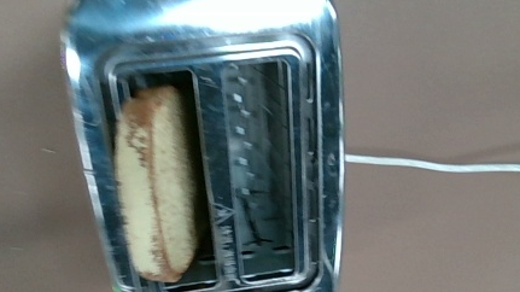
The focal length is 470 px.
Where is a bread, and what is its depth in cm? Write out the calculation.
Location: (159, 185)
Opposite edges: (143, 89), (170, 282)
Apparent span = √((170 − 143)² + (282 − 89)²) = 195 px
Actual span ≈ 10.6 cm
Distance from the camera = focal length × actual span / apparent span = 470 × 10.6 / 195 = 25.5 cm
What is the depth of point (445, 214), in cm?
52.3
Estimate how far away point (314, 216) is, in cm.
29.9
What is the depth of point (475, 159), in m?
0.50
